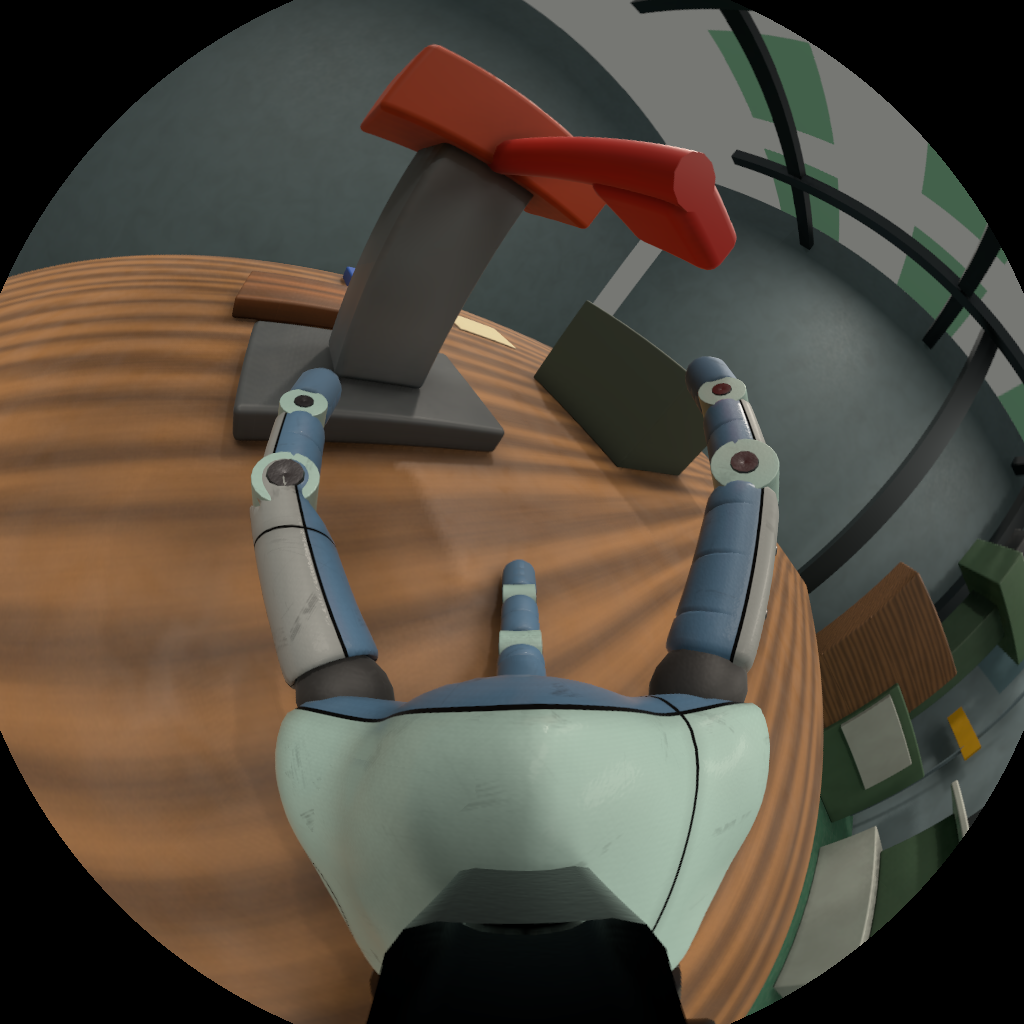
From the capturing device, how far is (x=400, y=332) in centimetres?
18.9

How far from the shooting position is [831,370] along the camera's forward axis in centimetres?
298.5

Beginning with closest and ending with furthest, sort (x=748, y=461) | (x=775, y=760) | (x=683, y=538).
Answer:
(x=748, y=461)
(x=775, y=760)
(x=683, y=538)

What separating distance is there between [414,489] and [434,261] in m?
0.143

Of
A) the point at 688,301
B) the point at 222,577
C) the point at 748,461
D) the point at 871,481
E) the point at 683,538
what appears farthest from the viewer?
the point at 688,301

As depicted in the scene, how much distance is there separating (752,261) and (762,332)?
4.663ft

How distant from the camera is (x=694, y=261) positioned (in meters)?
0.096

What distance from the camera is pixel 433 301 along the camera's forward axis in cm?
18.2

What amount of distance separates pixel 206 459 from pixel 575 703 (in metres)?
0.199

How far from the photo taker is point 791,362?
3445 millimetres

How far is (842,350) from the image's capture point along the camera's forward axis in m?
2.773

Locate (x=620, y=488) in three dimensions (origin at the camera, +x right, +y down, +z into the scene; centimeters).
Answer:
(13.0, -2.8, 38.8)

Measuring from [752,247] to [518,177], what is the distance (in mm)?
6791

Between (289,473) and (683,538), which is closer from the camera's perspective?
(289,473)

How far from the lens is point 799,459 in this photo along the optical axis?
357.5 cm

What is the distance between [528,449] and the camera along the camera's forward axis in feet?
1.059

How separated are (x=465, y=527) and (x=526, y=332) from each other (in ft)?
22.261

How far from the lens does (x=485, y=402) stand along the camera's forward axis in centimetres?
34.9

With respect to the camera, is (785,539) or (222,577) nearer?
(222,577)

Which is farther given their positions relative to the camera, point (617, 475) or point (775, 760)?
point (617, 475)

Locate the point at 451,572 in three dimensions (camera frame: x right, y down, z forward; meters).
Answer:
(-0.032, 0.032, 0.173)

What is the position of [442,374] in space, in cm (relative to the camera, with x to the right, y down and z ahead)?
(-6.3, -12.4, 28.1)

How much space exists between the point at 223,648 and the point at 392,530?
104 millimetres
